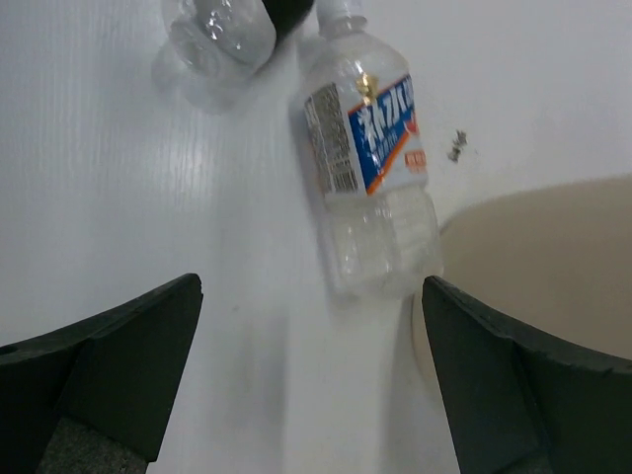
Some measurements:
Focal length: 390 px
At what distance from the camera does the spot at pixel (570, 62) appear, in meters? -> 0.396
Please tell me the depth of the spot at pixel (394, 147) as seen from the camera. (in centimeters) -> 23.4
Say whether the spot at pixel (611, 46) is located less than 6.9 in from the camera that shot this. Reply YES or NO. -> NO
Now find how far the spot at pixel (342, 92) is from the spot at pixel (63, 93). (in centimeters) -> 15.9
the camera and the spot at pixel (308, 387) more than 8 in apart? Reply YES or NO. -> YES
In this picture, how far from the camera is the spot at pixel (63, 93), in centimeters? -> 21.8
